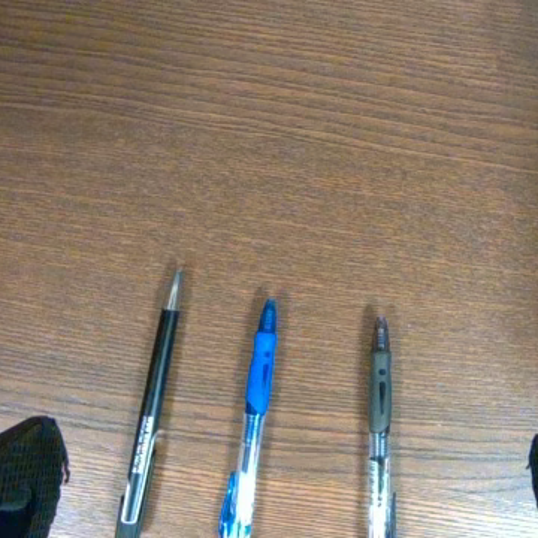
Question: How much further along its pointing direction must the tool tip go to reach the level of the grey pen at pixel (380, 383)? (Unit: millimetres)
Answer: Roughly 124 mm.

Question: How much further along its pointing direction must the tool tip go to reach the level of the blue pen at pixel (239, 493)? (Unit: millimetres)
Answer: Roughly 97 mm.

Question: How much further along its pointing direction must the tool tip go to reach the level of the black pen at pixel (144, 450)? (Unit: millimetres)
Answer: Roughly 106 mm.

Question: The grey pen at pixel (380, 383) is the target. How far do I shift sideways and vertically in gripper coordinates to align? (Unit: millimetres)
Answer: Right: 38 mm, then down: 86 mm.

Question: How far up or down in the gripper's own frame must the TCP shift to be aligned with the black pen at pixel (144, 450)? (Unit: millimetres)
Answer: Down: 115 mm.

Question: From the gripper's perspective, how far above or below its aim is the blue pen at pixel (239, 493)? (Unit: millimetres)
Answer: Down: 135 mm.

